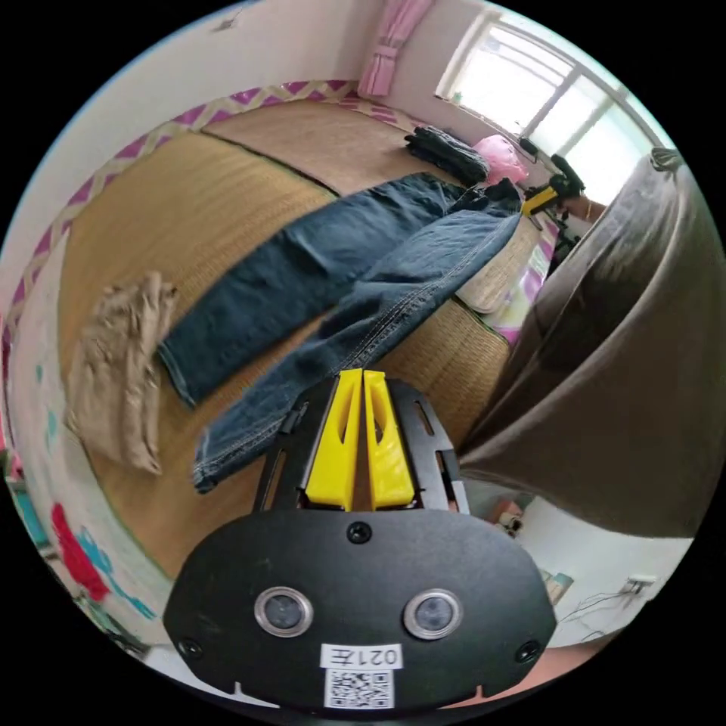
Input: Which is closer: the surface at [203, 215], the surface at [539, 273]?
Output: surface at [203, 215]
Input: Which is closer: the surface at [337, 201], the surface at [527, 249]?
Output: surface at [337, 201]
Input: Which is closer: the surface at [206, 255], the surface at [355, 201]?
Output: surface at [206, 255]
Input: How far into the scene is the surface at [182, 363], counting from the camera? [cm] Digits only.
Output: 29.4
Input: What is the true 3D distance from the surface at [355, 201] to the surface at [206, 255]? [cm] Digits only.
Output: 39.2
Input: How far off is the surface at [182, 363] from the surface at [539, 273]? [cm] Digits only.
Output: 112.1
Input: Judging from the image, how far is the surface at [337, 201] from the surface at [203, 215]? [cm] Digits only.
Output: 36.1
